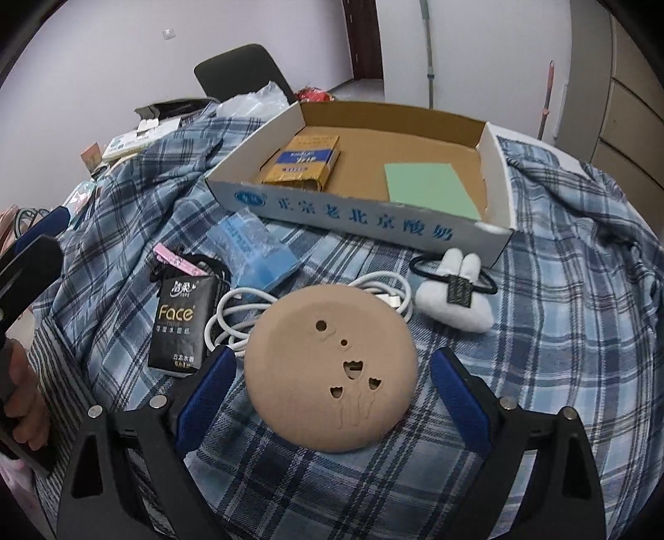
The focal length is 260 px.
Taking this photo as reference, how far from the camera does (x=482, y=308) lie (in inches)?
4.48

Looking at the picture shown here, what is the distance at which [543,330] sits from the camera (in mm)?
121

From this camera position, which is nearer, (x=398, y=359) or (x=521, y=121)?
(x=398, y=359)

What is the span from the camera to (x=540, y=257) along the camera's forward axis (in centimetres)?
15.3

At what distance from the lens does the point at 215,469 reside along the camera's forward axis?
10.2 cm

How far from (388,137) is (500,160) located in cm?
14.4

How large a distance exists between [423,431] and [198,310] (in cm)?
14.4

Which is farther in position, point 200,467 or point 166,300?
point 166,300

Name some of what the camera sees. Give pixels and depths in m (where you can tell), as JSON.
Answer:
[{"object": "blue tissue pack", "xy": [253, 249], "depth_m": 0.156}, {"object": "white plush hair tie", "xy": [454, 290]}, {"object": "white charging cable", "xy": [236, 307]}, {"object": "open cardboard box", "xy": [373, 216], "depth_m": 0.160}, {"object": "blue plaid cloth", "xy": [560, 315]}, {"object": "yellow pack", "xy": [305, 162], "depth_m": 0.219}]

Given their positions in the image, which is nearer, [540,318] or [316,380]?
[316,380]

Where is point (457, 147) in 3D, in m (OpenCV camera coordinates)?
(0.148, -0.152, 0.243)

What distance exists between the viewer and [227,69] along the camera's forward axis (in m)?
0.658

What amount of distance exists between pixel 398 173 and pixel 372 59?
407.1 centimetres

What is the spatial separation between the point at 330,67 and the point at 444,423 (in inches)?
149.21

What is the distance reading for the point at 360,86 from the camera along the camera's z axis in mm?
2849

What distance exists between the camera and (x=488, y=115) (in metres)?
0.900

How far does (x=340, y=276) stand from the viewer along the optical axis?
16.6cm

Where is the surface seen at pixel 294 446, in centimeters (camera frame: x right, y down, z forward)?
(-1.8, 8.7, 11.0)
